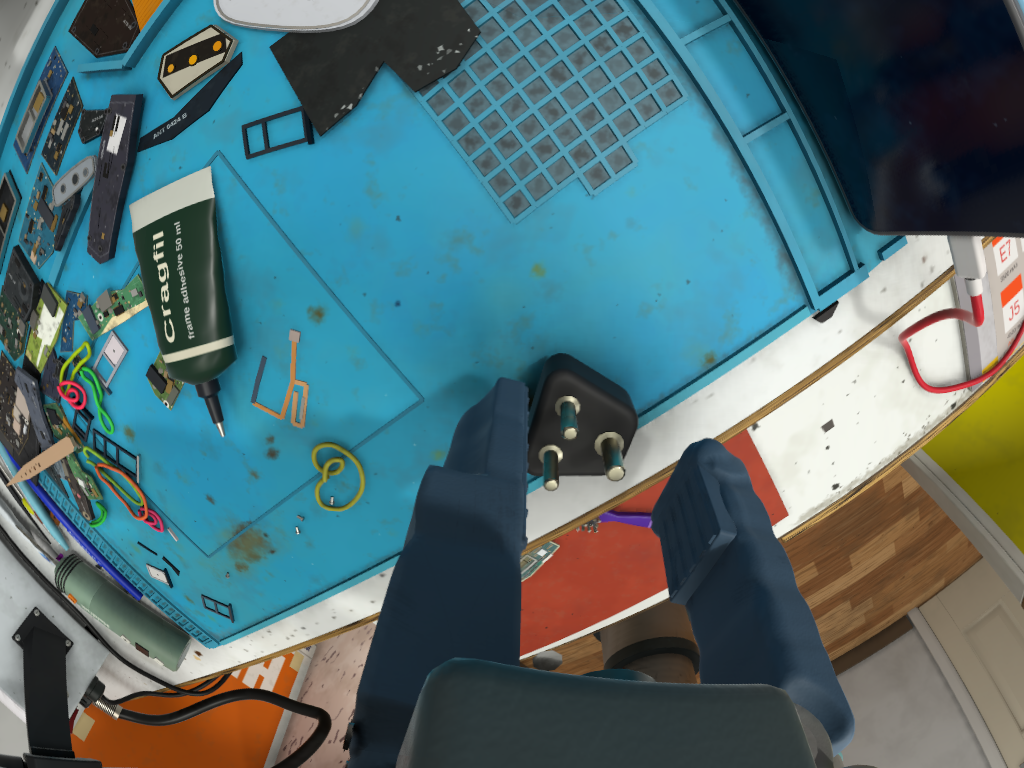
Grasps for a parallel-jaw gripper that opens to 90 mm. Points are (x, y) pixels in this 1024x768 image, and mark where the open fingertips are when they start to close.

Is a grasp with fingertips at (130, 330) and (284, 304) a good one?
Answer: Yes

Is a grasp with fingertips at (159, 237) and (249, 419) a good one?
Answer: No

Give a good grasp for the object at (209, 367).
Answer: [[148, 327], [256, 299]]

